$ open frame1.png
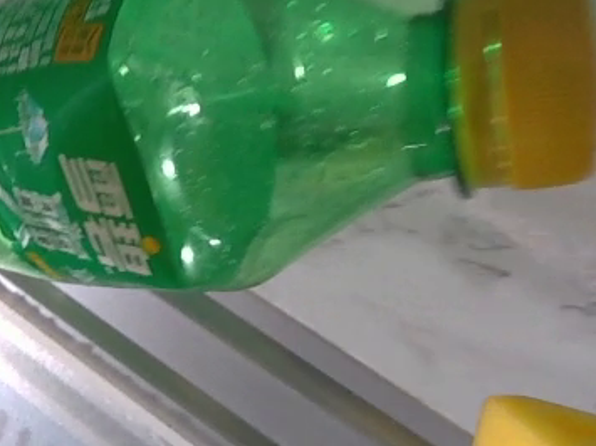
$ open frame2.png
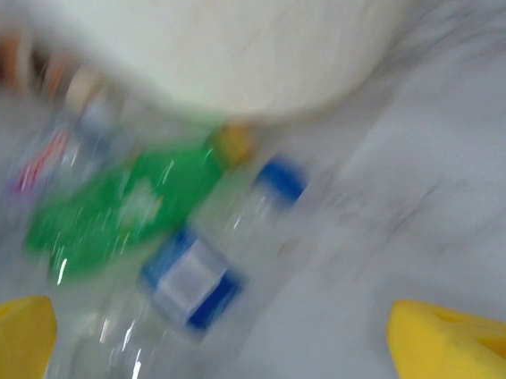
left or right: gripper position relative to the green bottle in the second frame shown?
right
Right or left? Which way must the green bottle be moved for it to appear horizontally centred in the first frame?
right
